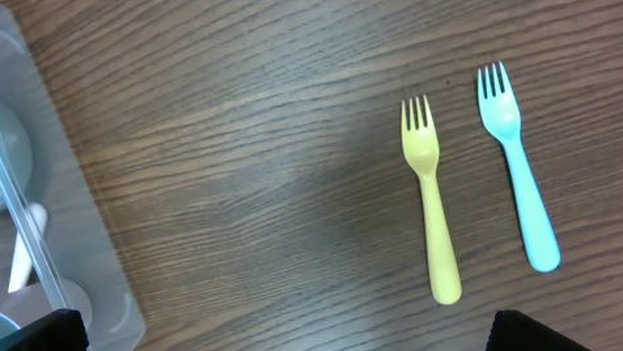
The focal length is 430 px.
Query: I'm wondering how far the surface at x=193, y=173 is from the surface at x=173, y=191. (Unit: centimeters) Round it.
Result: Close to 2 cm.
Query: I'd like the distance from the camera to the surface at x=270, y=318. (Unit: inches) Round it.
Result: The camera is 14 in from the surface at x=270, y=318.
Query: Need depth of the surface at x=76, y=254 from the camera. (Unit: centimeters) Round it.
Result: It's 31 cm away.
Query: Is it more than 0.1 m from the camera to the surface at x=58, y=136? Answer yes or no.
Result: Yes
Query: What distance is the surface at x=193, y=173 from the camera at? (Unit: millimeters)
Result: It's roughly 336 mm from the lens.
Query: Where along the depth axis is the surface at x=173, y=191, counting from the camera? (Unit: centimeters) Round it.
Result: Approximately 34 cm.
